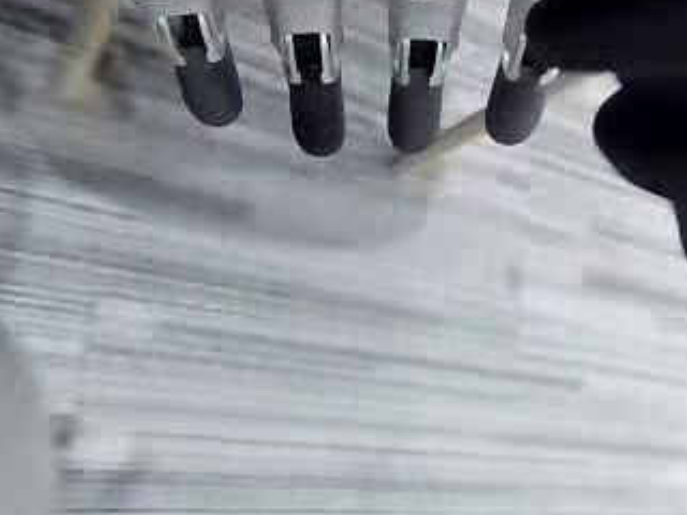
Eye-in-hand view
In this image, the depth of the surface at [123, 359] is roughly 57 centimeters.
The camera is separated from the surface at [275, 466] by 61 centimeters.
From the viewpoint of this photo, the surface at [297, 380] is 63 centimeters away.
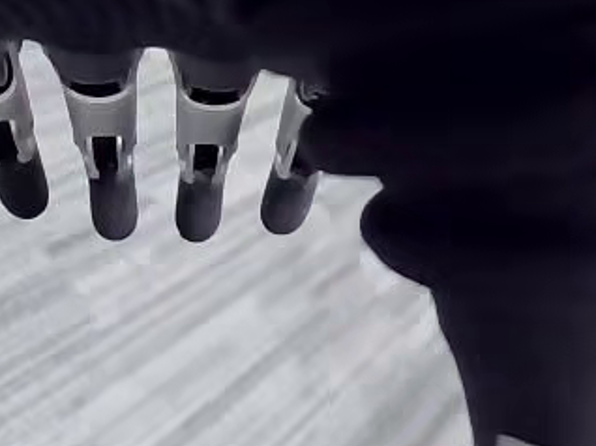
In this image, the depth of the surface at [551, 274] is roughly 6 centimeters.
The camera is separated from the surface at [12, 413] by 53 centimeters.
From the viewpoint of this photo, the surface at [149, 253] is 69 centimeters away.
